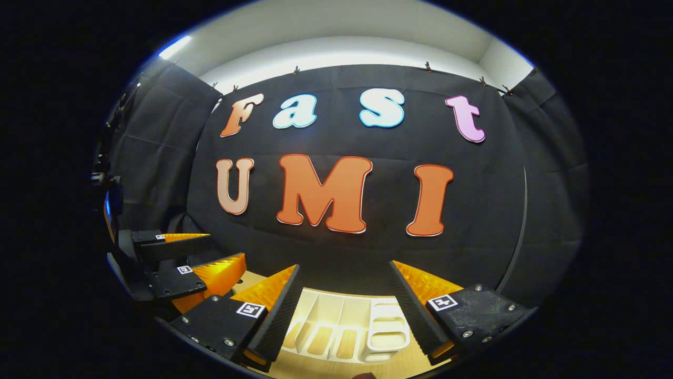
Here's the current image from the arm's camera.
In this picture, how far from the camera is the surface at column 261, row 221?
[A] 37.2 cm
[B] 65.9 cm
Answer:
B
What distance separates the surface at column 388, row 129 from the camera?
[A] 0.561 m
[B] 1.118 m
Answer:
A
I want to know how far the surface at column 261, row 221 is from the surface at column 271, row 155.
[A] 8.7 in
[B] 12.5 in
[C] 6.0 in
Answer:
B
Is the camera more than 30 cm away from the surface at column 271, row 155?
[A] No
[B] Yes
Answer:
B
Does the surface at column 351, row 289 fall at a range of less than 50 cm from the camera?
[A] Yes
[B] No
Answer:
B
